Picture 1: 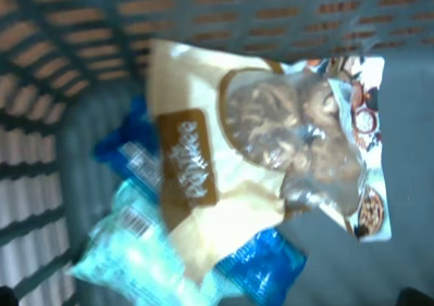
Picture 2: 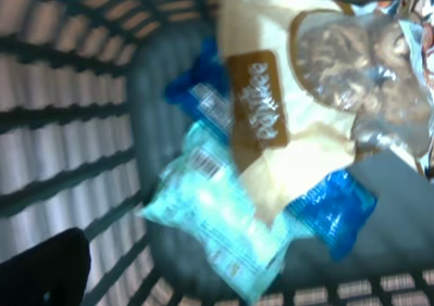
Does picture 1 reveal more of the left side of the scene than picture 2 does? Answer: No.
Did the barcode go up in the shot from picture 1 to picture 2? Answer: Yes.
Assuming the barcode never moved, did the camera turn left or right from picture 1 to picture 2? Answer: Left.
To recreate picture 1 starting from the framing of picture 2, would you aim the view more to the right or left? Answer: Right.
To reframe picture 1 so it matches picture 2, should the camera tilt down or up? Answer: Down.
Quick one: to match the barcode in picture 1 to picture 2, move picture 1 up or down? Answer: Up.
